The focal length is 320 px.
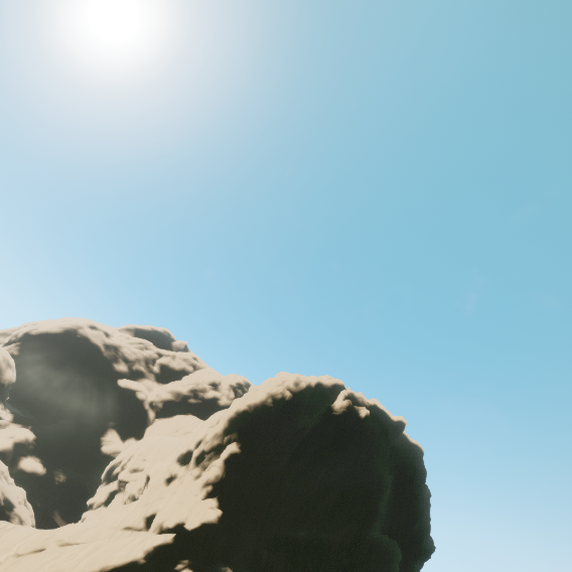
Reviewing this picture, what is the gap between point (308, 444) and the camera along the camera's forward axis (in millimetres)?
34402

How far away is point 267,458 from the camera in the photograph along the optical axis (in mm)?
34256

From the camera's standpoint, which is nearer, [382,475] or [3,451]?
[382,475]

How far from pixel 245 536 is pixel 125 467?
88.8 feet

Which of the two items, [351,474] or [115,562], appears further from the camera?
[351,474]

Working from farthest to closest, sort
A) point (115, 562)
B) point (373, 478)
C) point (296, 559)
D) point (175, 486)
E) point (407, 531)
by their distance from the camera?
point (407, 531), point (373, 478), point (175, 486), point (296, 559), point (115, 562)

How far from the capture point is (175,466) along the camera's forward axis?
3678 centimetres

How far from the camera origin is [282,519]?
112 ft

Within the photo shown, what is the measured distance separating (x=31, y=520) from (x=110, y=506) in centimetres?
3386

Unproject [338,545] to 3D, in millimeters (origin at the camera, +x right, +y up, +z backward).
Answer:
(5546, -27987, -34579)

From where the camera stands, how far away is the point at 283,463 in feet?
113

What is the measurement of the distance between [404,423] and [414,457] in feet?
20.8

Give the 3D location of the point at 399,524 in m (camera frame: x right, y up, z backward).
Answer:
(14.31, -30.71, -41.64)

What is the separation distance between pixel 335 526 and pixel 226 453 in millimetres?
14375

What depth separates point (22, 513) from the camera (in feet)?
184

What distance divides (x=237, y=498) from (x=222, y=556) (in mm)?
4648

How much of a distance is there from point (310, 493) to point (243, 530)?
7970 mm

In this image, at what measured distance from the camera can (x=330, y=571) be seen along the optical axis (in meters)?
32.9

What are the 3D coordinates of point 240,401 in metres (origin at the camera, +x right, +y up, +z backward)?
(-5.40, -13.70, -37.06)

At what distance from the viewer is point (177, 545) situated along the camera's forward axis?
2650 centimetres

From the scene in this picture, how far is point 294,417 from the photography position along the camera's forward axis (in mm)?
37282

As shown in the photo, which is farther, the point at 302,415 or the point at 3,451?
the point at 3,451

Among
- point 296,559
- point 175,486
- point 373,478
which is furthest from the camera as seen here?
point 373,478
